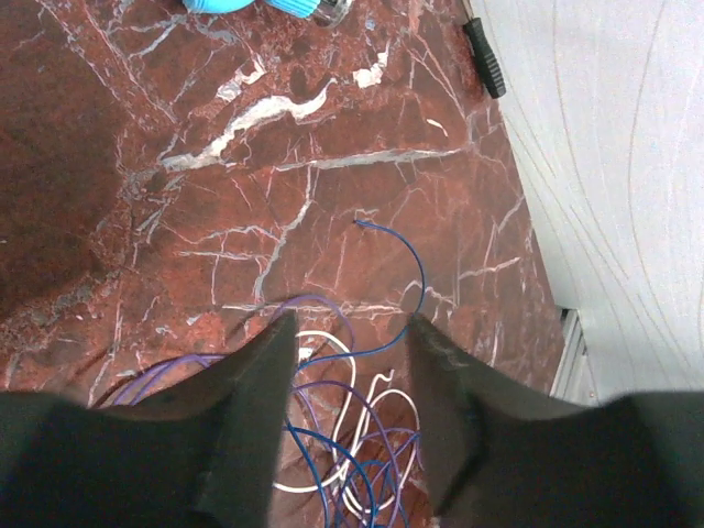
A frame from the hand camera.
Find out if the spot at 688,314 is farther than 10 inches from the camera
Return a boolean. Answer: True
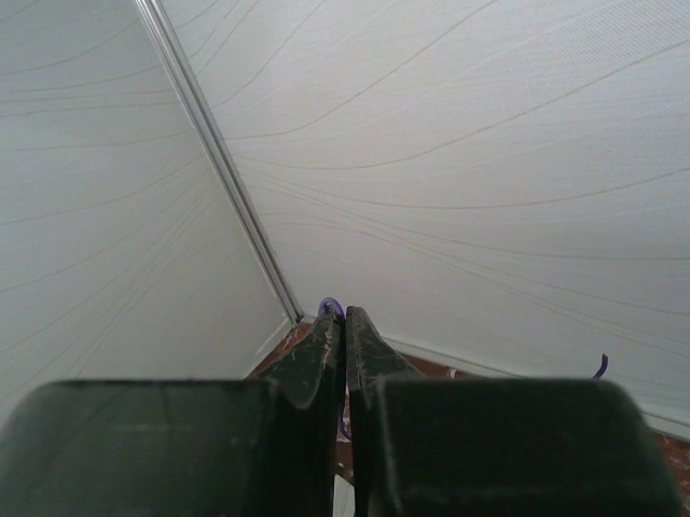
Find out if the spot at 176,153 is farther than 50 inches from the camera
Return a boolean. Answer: False
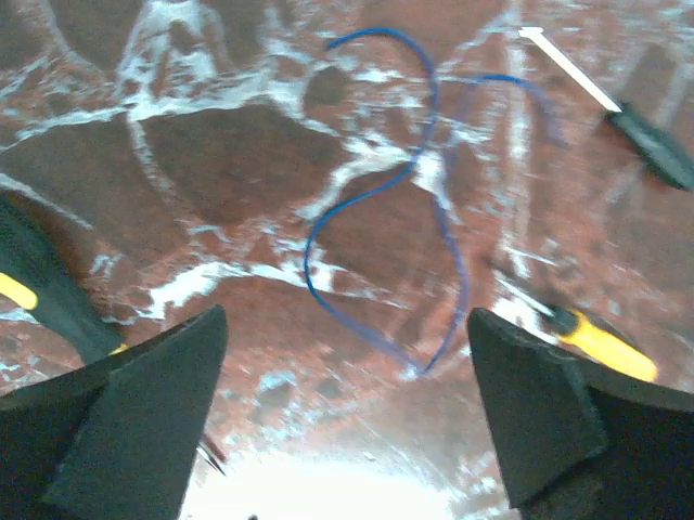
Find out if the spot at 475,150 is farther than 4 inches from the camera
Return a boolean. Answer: True
